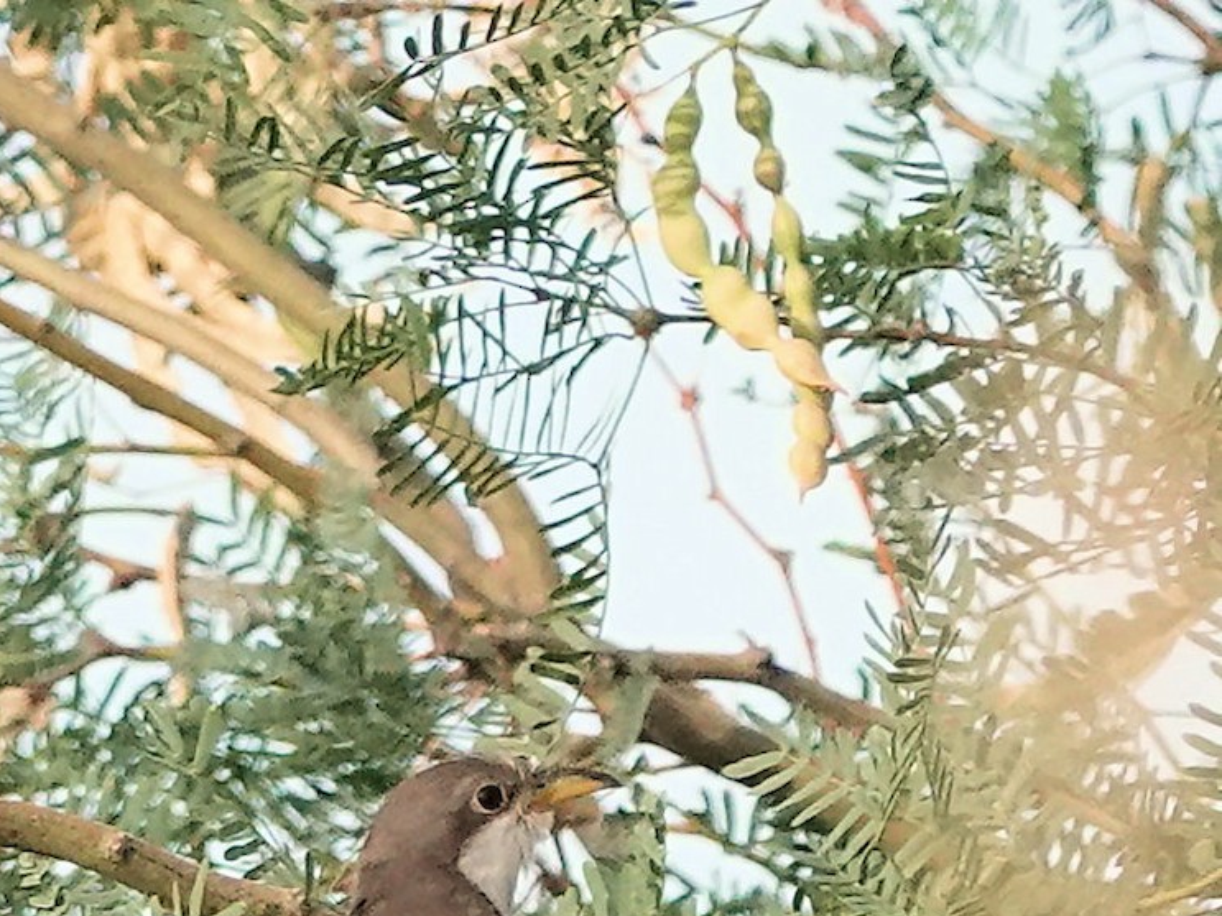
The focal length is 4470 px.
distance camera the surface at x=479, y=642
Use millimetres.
Close to 1110 mm.

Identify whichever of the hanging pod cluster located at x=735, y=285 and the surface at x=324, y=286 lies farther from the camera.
It's the surface at x=324, y=286.

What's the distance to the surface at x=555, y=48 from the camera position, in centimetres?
Its depth is about 98.4 cm.

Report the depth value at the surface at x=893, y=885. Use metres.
I'd estimate 0.909 m.

